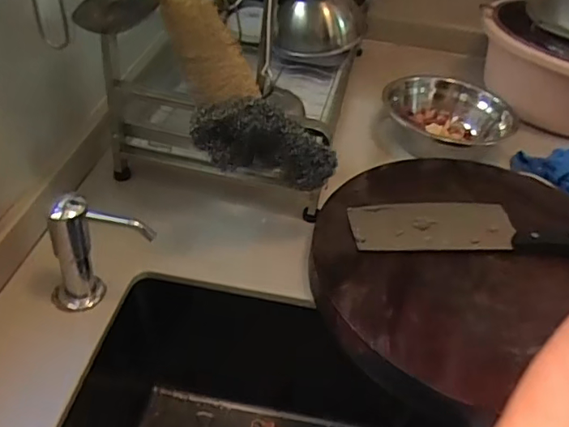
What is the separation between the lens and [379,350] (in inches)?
18.72

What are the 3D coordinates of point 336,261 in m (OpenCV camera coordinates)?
(0.054, 0.050, 0.557)

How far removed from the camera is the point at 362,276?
54.4 centimetres

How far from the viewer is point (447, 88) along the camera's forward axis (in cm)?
86.0

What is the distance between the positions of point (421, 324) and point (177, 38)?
1.148 feet

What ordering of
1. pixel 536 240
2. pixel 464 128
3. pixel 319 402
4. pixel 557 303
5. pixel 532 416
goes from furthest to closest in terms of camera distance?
pixel 464 128 > pixel 319 402 > pixel 536 240 > pixel 557 303 > pixel 532 416

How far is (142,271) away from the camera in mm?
576

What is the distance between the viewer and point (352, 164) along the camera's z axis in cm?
104.9

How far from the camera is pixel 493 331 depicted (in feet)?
1.663

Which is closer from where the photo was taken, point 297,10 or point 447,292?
point 447,292

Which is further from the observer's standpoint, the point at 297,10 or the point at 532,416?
the point at 297,10

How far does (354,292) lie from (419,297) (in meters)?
0.064

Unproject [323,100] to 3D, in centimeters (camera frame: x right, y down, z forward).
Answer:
(6.1, -18.0, 84.8)

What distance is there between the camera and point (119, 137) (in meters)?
0.645

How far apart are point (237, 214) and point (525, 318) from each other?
0.344 metres

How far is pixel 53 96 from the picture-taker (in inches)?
23.84

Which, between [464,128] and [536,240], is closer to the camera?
[536,240]

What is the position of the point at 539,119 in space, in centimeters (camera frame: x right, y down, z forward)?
(46.0, -17.0, 97.2)

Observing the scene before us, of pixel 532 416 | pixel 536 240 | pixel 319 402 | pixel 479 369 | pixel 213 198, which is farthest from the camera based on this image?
pixel 319 402

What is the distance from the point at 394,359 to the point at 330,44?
579mm

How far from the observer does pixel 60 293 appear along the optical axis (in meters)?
0.534

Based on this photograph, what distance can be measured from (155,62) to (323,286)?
1.309ft

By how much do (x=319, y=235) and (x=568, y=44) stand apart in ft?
1.760
